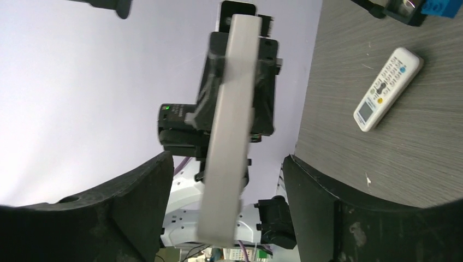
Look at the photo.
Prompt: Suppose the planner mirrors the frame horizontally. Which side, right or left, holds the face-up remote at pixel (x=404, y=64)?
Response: left

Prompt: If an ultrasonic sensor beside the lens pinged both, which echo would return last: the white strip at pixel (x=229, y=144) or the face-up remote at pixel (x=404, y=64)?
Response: the face-up remote

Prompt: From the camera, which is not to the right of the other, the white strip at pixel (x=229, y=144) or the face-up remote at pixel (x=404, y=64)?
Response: the white strip

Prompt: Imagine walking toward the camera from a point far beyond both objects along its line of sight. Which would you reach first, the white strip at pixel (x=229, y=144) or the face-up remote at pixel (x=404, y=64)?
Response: the face-up remote

